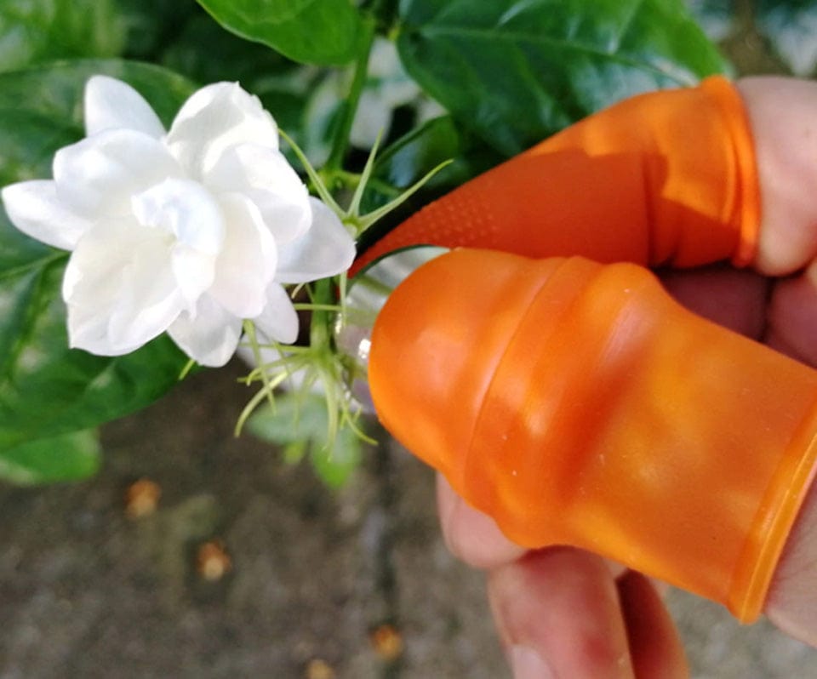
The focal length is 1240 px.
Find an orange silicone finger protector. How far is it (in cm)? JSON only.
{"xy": [615, 189], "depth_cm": 17.5}
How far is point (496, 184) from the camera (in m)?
0.175
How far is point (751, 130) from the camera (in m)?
0.179
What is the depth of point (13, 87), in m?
0.165
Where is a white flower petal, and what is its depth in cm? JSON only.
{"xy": [119, 288], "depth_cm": 13.8}
